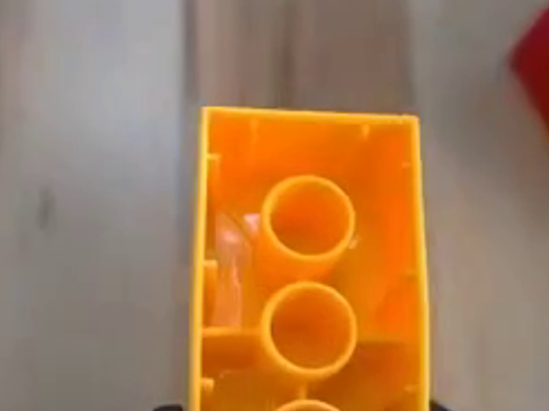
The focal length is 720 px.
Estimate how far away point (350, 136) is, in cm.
10.0
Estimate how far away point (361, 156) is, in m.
0.102
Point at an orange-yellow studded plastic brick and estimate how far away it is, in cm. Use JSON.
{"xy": [307, 407], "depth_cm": 9.0}
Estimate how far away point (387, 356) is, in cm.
9.6
